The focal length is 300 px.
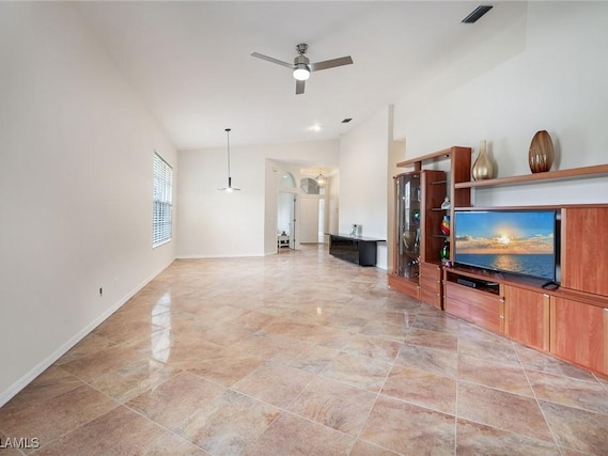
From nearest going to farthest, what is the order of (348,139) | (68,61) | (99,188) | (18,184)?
1. (18,184)
2. (68,61)
3. (99,188)
4. (348,139)

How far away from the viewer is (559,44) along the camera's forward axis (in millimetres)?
2922

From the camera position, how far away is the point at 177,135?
22.6ft

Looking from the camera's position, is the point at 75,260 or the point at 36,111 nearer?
the point at 36,111

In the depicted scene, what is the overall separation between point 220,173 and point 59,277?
6.33m

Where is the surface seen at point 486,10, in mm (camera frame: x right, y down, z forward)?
(1938, -2310, 3108)

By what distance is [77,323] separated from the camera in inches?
111

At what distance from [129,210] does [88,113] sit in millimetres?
1638

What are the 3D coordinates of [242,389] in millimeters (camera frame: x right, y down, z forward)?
(-434, 1132, 2080)

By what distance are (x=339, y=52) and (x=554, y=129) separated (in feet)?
8.48

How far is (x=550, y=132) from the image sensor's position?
3.02 m

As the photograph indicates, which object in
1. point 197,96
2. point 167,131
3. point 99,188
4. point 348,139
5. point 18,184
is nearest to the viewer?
point 18,184

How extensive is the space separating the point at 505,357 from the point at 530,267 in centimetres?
95

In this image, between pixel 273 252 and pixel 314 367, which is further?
pixel 273 252

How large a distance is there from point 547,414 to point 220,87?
5.06 meters

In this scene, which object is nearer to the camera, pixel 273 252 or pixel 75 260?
pixel 75 260

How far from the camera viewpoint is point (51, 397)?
78.0 inches

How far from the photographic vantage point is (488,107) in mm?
3768

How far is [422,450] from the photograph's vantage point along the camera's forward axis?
5.04ft

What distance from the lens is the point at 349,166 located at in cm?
830

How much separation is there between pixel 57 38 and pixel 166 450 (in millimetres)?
3146

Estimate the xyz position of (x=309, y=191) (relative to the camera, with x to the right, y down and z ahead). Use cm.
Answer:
(24, -157, 1281)

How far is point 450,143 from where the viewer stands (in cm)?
448
